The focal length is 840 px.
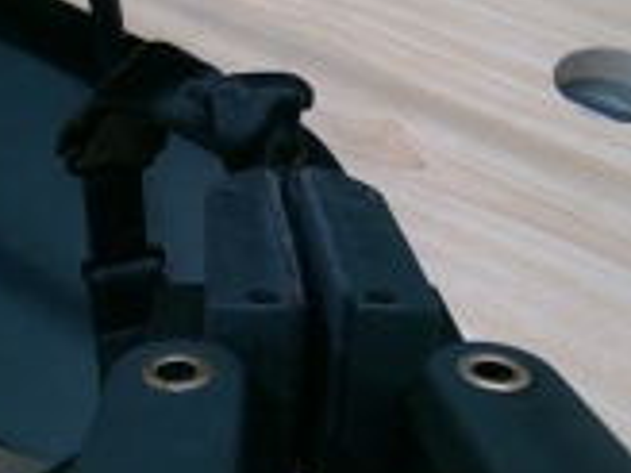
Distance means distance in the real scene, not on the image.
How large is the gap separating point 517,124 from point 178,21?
0.525ft

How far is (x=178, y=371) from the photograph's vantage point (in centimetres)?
7.3

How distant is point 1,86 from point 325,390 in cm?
30.9

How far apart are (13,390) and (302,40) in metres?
0.205

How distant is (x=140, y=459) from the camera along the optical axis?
6.0cm

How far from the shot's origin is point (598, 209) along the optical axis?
318 mm

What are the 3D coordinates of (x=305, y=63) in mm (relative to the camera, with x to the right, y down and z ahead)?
(-5, -76, 368)

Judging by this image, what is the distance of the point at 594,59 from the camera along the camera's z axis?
38.4 cm

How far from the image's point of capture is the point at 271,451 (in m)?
0.080

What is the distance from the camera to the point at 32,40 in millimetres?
364

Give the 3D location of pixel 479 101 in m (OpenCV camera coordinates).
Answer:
(0.066, -0.056, 0.355)

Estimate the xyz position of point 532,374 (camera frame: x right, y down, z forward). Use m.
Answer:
(0.018, 0.012, 0.073)

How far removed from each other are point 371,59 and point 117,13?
118 millimetres

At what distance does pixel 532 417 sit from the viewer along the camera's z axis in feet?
0.222

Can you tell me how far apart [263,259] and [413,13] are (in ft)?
1.081

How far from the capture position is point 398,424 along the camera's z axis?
0.080 meters

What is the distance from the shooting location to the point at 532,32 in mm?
387
